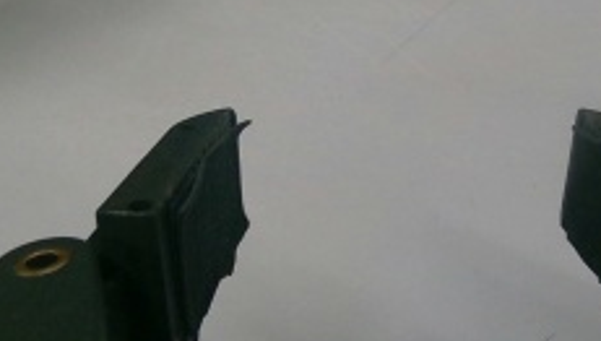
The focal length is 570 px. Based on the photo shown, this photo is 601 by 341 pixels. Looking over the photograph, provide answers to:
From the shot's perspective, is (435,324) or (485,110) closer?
(435,324)

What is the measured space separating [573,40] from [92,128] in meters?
0.214

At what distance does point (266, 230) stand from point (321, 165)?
0.112 feet

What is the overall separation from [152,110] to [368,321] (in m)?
0.142

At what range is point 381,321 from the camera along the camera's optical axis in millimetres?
152

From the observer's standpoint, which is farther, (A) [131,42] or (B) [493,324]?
(A) [131,42]

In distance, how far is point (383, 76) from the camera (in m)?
0.243

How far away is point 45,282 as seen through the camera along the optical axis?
0.068 meters

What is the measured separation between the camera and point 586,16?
0.841 feet

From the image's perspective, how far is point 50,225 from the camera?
0.203 m

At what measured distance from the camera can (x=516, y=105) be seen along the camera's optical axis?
0.213 meters

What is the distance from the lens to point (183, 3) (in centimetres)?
33.2

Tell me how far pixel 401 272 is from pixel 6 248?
5.12 inches

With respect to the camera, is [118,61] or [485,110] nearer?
[485,110]

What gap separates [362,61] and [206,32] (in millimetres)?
91

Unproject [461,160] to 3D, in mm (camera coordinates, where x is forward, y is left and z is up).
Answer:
(195, -57, 4)

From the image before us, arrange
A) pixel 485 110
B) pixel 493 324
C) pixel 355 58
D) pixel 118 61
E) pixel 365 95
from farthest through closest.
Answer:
pixel 118 61
pixel 355 58
pixel 365 95
pixel 485 110
pixel 493 324

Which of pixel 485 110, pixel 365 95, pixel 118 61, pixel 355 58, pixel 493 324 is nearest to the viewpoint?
pixel 493 324

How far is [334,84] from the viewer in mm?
243

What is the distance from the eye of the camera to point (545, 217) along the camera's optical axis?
16.9 centimetres

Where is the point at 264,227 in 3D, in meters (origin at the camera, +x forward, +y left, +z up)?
(0.186, 0.011, -0.018)

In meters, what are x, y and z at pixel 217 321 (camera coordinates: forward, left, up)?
(0.162, 0.022, -0.041)

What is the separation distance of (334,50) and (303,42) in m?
0.019
